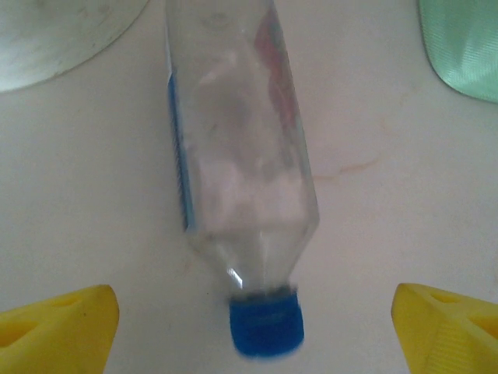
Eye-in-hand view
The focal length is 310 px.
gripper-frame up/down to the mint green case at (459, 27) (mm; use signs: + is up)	79
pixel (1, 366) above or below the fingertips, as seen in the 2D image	below
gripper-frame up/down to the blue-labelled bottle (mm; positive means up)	18
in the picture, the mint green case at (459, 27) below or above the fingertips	above
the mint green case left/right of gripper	right
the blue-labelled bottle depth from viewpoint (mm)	116
